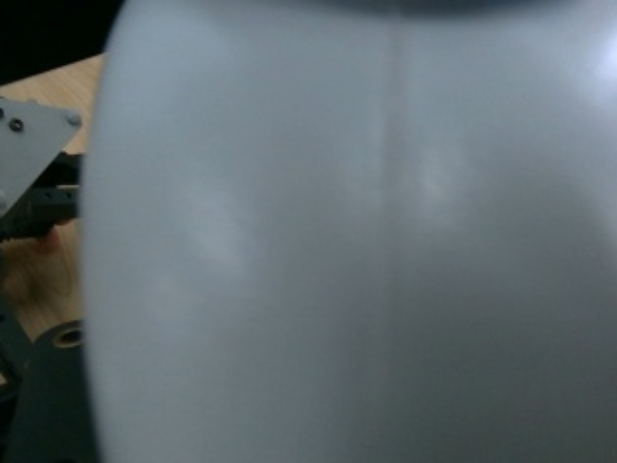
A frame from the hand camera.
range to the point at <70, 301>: 0.236 m
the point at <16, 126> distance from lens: 0.146 m
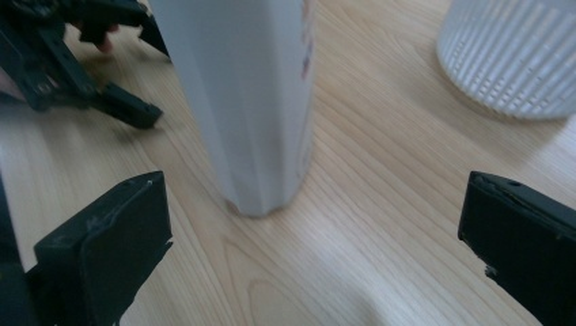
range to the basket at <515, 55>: 0.184 m
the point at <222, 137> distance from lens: 0.130 m
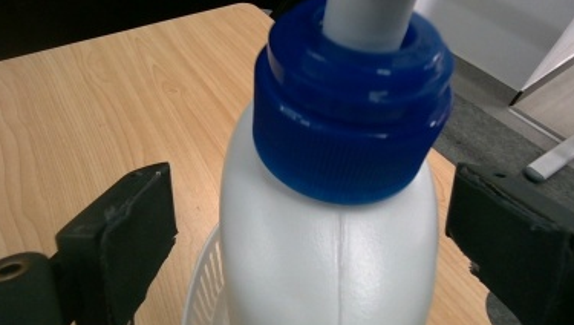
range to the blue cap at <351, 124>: 0.045 m
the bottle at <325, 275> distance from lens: 0.052 m
